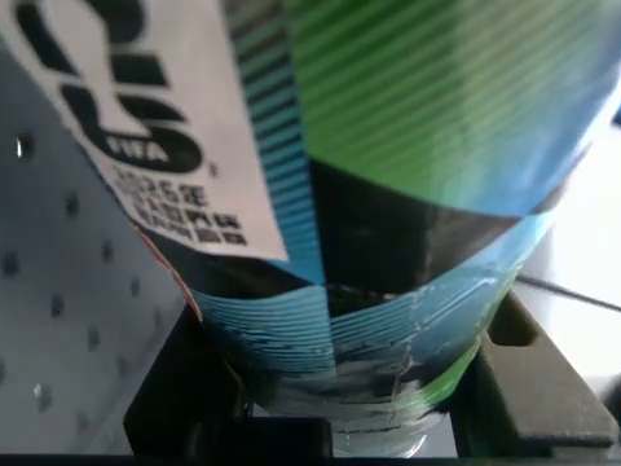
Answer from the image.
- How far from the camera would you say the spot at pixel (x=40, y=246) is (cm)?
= 12.6
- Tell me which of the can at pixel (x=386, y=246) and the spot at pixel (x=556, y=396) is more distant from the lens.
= spot at pixel (x=556, y=396)
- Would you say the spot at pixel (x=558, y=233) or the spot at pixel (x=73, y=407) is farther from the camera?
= spot at pixel (x=558, y=233)
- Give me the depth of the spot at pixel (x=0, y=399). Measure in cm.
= 12.8
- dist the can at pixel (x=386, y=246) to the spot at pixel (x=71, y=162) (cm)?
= 12.1
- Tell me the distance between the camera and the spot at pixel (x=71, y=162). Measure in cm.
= 12.9
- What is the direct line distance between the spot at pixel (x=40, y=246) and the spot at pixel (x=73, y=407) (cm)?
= 6.9
